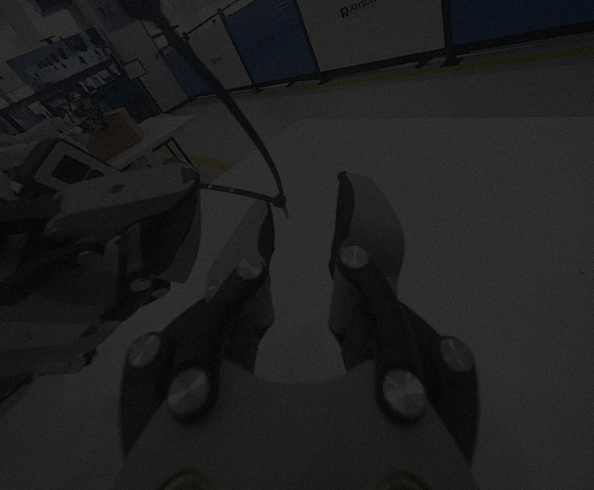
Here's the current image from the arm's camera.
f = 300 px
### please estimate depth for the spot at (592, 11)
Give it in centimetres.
Estimated at 130.0 centimetres.

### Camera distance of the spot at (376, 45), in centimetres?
It's roughly 208.8 centimetres from the lens.

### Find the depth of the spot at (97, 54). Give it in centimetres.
Looks like 323.4 centimetres.

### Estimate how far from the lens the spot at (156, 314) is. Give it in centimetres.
35.8 centimetres.

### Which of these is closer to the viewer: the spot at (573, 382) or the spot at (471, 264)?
The spot at (573, 382) is the nearer one.

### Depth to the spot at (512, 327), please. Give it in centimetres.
Close to 19.9 centimetres.

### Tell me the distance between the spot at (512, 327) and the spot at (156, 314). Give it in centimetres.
It comes to 35.7 centimetres.

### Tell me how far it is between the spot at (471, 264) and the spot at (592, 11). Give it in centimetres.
Estimated: 227.5 centimetres.

